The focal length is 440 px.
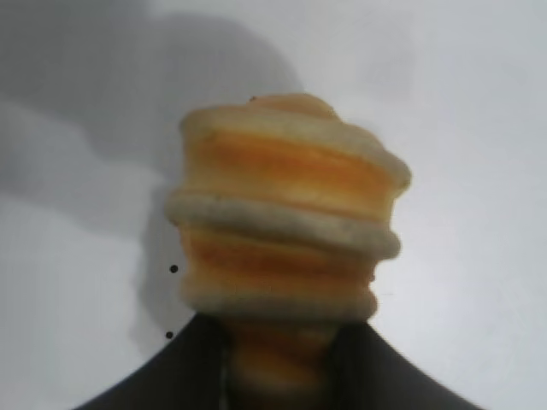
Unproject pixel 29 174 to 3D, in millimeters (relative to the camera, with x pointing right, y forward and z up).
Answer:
(-142, 255, 12)

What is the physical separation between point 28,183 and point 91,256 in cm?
5.5

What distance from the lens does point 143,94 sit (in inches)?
10.03

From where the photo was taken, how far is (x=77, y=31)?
252 mm

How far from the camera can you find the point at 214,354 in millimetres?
80

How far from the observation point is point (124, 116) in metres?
0.255

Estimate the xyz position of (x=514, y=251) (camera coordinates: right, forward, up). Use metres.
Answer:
(0.145, 0.269, -0.034)

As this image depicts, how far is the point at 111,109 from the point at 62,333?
0.135m

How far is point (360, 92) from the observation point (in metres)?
0.260

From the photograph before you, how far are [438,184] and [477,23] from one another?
0.097 m

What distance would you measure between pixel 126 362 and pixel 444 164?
224 mm

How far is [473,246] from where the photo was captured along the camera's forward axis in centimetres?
26.8

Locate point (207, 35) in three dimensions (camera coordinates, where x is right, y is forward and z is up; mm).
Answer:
(-40, 254, 93)

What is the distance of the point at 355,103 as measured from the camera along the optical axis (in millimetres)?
260

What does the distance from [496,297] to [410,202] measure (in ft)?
0.260

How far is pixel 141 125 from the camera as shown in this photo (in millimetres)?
255

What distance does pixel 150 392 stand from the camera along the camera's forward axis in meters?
0.067

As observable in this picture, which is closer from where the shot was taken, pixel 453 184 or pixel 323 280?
pixel 323 280

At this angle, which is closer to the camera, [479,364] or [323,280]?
[323,280]

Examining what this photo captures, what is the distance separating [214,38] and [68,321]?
0.187m
